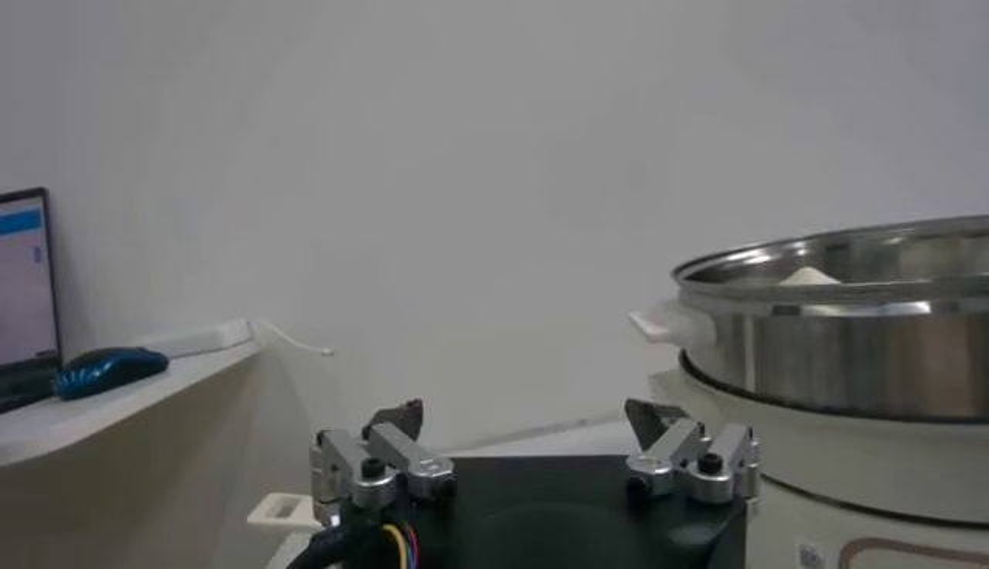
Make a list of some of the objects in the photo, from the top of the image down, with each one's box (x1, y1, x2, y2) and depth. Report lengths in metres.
- laptop: [0, 189, 62, 413]; 0.655 m
- stainless steel steamer pot: [632, 216, 989, 422]; 0.254 m
- white electric cooker: [632, 216, 989, 569]; 0.264 m
- blue computer mouse: [53, 348, 168, 399]; 0.471 m

